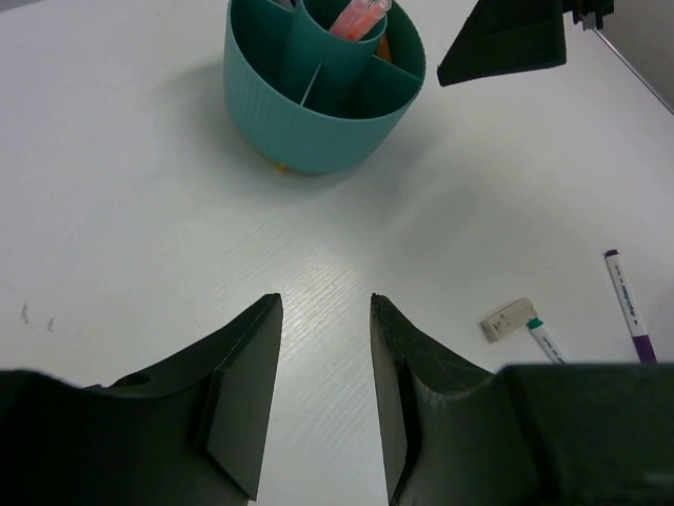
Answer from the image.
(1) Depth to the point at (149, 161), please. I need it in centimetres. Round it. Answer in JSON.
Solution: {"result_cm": 32}
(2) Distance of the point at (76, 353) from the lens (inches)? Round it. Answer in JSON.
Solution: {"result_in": 10}
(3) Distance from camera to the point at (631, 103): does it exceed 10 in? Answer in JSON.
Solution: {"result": true}
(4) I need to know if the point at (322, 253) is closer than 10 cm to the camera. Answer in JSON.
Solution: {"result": false}
